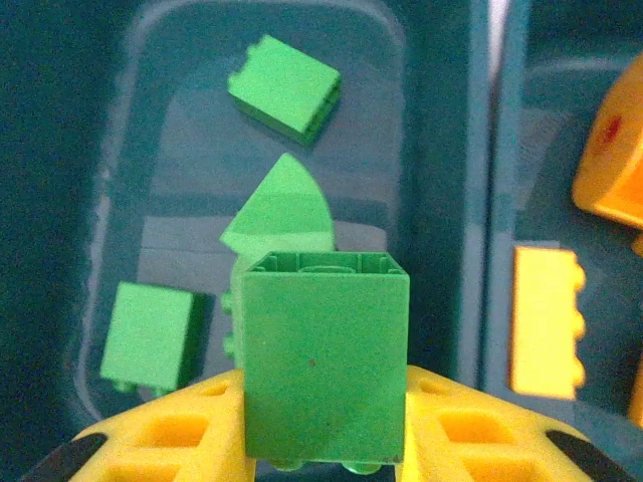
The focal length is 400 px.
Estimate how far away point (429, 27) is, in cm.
15.8
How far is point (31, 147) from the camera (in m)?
0.15
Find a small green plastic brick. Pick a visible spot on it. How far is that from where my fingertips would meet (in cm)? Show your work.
Where the fingertips would meet: pixel (323, 391), depth ≈ 9.3 cm
Small green plastic brick: pixel (282, 87), depth ≈ 16.8 cm
Ahead = object depth − fingertip depth = 16.8 − 9.3 = 7.5 cm
Right of the fingertips ≈ -1.6 cm
Down from the fingertips ≈ -10.1 cm
Total distance = √(ahead² + right² + down²) = √(7.5² + (-1.6)² + (-10.1)²) = 12.7 cm
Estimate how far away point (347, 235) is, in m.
0.17
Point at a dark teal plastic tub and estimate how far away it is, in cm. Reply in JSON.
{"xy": [135, 160], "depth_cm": 18.2}
